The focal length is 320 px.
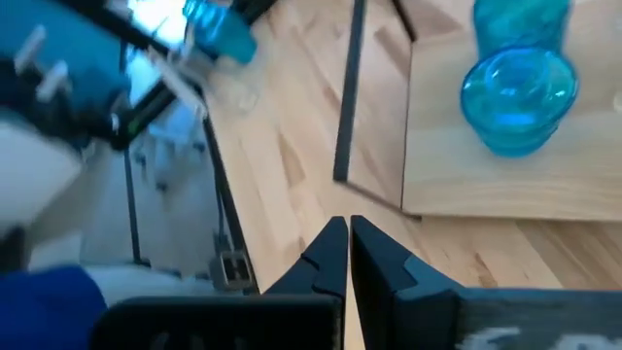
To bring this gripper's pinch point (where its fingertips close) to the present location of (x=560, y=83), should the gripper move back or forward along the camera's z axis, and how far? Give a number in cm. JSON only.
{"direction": "forward", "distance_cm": 9.2}

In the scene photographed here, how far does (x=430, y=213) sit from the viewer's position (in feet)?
1.00

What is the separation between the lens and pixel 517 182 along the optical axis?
272 millimetres

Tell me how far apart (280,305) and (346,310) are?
0.36 m

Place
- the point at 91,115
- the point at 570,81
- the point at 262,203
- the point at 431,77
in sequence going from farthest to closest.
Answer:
1. the point at 91,115
2. the point at 262,203
3. the point at 431,77
4. the point at 570,81

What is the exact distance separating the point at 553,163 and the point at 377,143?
18.8 cm

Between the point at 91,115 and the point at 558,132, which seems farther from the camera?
the point at 91,115

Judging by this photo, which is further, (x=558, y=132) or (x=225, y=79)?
(x=225, y=79)

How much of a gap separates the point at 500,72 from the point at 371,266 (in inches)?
7.88

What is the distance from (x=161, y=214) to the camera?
2.06m

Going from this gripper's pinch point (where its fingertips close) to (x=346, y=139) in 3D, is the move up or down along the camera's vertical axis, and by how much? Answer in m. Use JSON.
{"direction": "up", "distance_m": 0.042}

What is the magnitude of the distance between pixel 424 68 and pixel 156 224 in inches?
83.01

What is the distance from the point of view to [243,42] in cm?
55.2

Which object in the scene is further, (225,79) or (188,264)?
(188,264)

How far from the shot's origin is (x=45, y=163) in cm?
280.3

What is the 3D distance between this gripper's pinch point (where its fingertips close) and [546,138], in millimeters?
218

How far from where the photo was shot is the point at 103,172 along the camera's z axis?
264.3cm

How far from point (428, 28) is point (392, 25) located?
0.05m

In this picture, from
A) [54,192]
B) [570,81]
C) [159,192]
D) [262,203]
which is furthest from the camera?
[54,192]

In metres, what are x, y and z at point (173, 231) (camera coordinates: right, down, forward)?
(-0.887, 0.350, 1.946)

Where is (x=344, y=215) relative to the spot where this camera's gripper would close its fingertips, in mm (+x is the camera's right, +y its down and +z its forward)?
(24, 32, 291)

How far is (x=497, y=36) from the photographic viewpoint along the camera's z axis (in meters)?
0.23

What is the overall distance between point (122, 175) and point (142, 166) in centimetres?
25.5

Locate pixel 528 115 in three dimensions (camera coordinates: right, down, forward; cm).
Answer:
(13.8, -3.9, 20.5)

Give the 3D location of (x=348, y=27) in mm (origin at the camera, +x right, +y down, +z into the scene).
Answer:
(48, -224, 480)

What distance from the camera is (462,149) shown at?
0.30 m

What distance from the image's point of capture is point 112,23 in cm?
52.3
